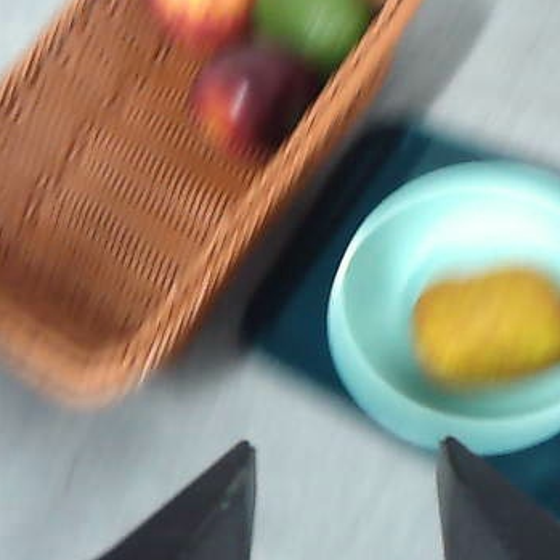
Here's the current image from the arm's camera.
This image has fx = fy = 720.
Operator: What offset, measured in the gripper's frame, separates the fingertips from the fruit located at (310, 10)? Give it in inches. Return JSON. Use signs: + is left and down and forward.
Robot: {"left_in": 0.7, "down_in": -2.8, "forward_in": 11.9}
Operator: Ignoring left-right and up-down, how far ahead of the fingers along the approach axis is the basket located at (76, 220)? Give it in inches. Return JSON.
Robot: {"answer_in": 11.9}
Operator: In the left-right direction, how far is the basket located at (76, 220) from the fingers? Give it in inches. Return JSON. Positive means left.
Robot: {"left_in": 6.1}
Operator: how far do the fingers have to go forward to get to the bowl located at (467, 219)
Give it in inches. Return JSON.
Robot: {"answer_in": 8.4}
Operator: From the wrist camera view, is the bowl located at (467, 219) on the gripper's left side? Return JSON.
Robot: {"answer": false}
